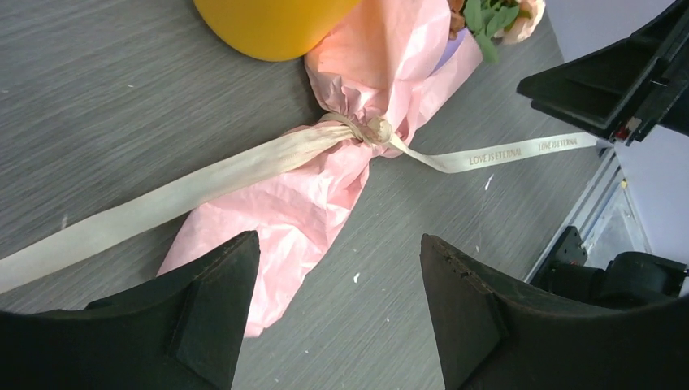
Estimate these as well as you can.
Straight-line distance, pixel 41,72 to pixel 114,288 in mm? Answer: 153
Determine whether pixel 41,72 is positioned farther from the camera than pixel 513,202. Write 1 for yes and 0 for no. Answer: 0
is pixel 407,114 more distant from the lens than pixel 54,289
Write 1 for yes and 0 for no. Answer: 1
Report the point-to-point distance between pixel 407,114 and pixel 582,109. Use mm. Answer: 144
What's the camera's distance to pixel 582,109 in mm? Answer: 282
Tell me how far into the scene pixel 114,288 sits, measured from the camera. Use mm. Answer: 247
